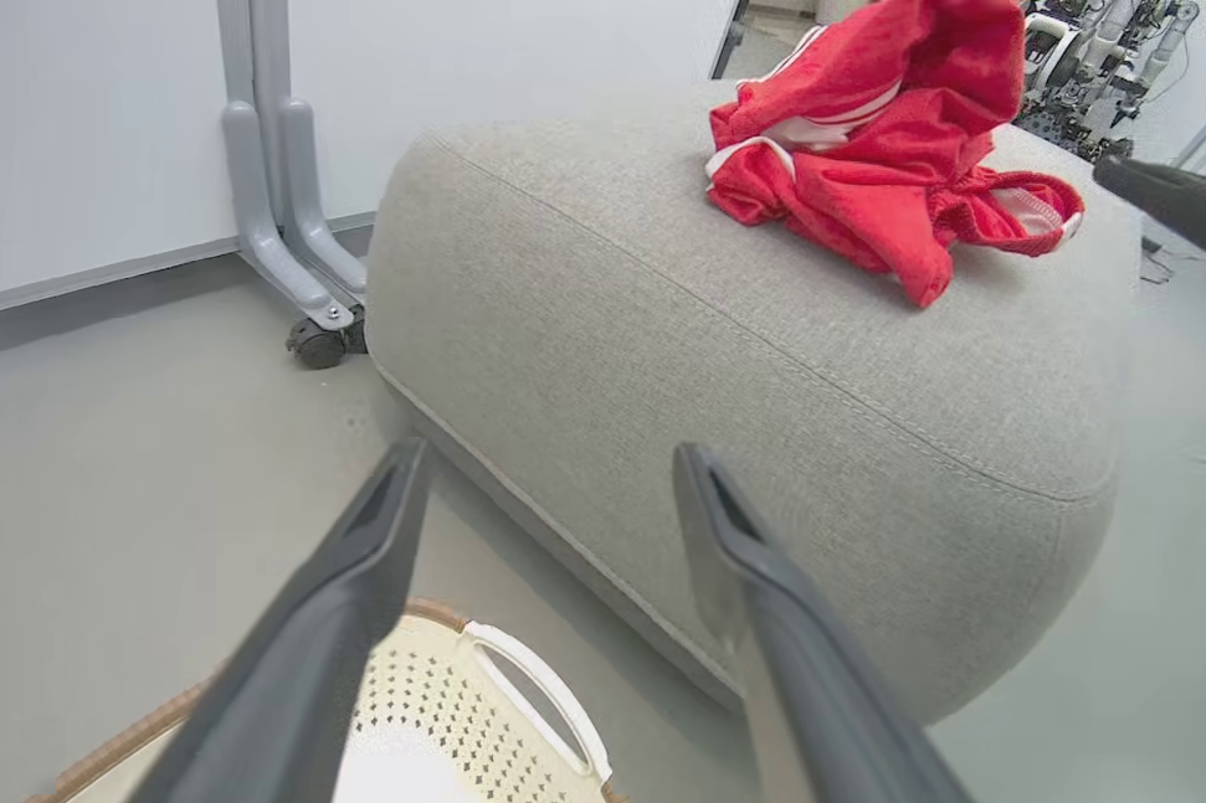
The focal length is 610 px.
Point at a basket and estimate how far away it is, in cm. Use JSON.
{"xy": [485, 746], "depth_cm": 39.8}
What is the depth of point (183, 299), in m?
0.753
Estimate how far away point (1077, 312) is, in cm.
40.5
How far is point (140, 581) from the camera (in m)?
0.497
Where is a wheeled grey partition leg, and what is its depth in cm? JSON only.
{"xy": [262, 219], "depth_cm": 73.8}
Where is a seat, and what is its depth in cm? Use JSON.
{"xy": [733, 349], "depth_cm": 34.5}
